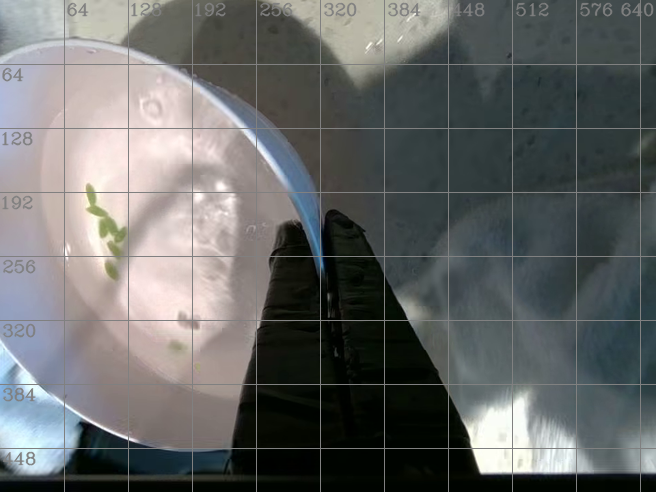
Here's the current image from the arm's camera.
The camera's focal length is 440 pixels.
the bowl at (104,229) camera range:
168 millimetres.
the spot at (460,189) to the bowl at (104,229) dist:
136 millimetres.
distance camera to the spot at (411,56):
144 millimetres.
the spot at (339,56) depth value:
149 millimetres.
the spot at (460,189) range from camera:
157 millimetres.
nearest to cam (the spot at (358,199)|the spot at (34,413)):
The spot at (358,199).
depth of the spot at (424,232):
167 millimetres.
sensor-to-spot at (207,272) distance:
171 millimetres.
